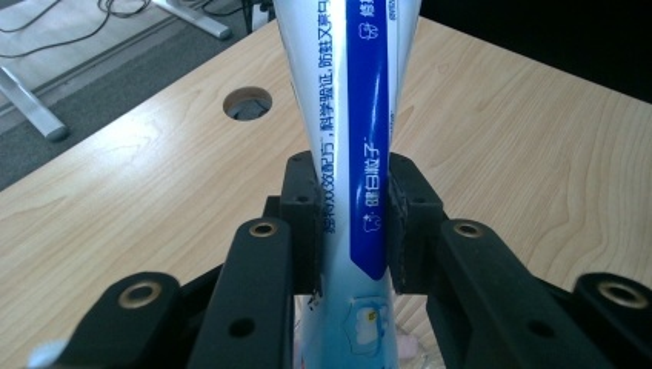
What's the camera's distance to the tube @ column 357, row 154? ~90 mm
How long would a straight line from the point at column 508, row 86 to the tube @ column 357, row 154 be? ~325 mm
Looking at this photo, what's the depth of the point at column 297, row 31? ~89 mm
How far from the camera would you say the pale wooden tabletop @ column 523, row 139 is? ~305 mm
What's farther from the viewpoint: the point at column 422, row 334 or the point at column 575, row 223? the point at column 575, row 223
